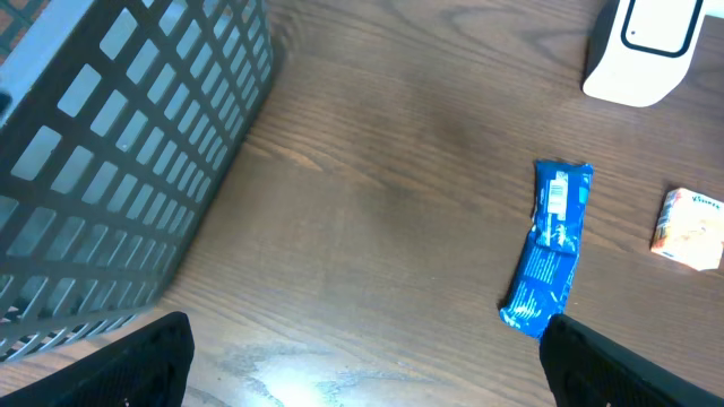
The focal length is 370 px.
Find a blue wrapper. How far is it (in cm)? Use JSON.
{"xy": [551, 250], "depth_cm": 37.6}
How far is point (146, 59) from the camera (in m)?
0.213
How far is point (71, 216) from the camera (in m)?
0.205
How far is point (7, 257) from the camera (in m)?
0.176
